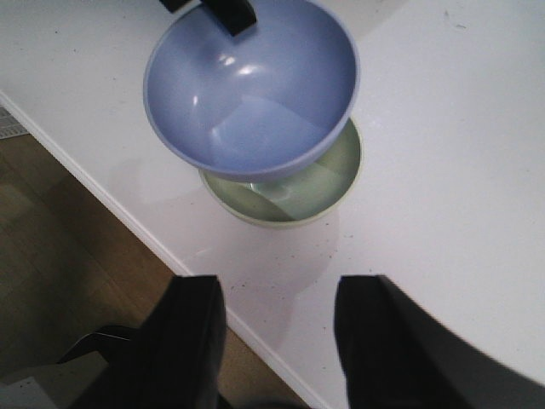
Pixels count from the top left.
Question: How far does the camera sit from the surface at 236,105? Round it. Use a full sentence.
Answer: The distance between the lens and the surface at 236,105 is 13 in.

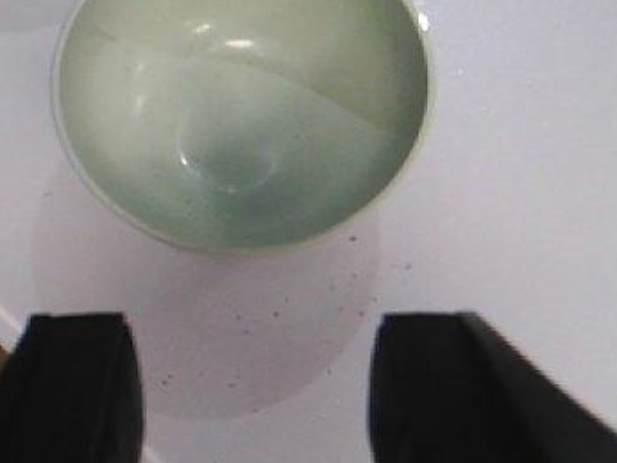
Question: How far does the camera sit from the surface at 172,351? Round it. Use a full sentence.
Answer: The distance between the lens and the surface at 172,351 is 13 in.

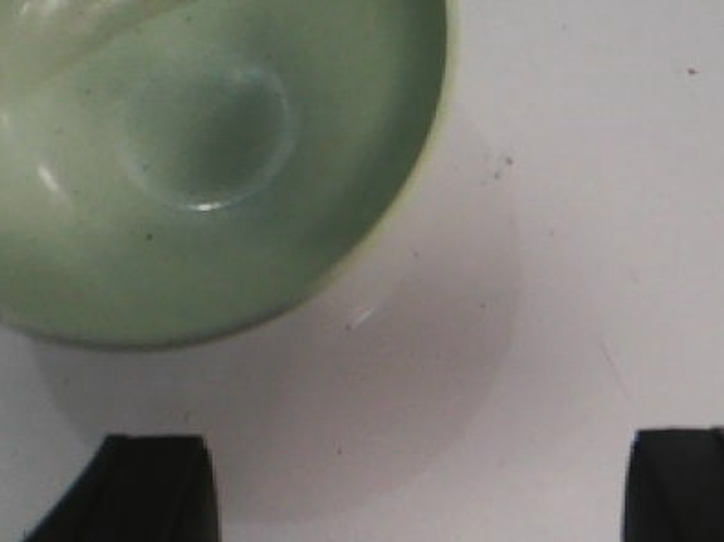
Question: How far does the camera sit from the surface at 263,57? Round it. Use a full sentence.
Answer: The distance between the lens and the surface at 263,57 is 10 in.

